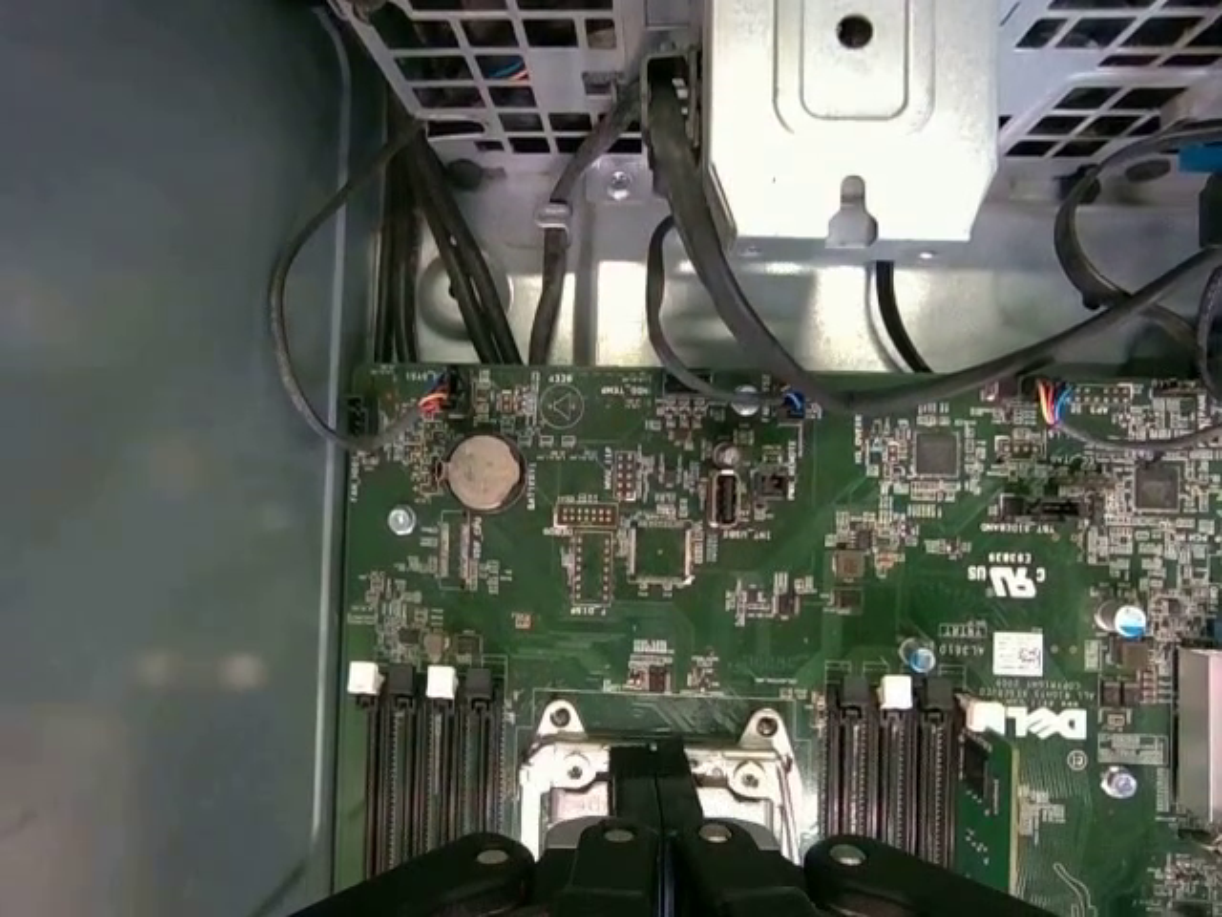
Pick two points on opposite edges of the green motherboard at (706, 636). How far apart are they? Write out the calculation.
Actual size: about 22.5 cm
Edges: (345, 621), (1176, 656)
Size in pixels = sqrt((1176 - 345)^2 + (656 - 621)^2) = 832 px
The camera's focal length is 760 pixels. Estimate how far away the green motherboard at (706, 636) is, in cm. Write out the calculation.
Distance from the camera = focal length * actual size / size in pixels = 760 * 22.5 / 832 = 20.6 cm
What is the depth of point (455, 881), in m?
0.095
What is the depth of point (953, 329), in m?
0.218
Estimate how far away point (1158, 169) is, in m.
0.213
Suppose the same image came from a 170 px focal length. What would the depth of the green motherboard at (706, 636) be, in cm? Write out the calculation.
Distance from the camera = focal length * actual size / size in pixels = 170 * 22.5 / 832 = 4.6 cm
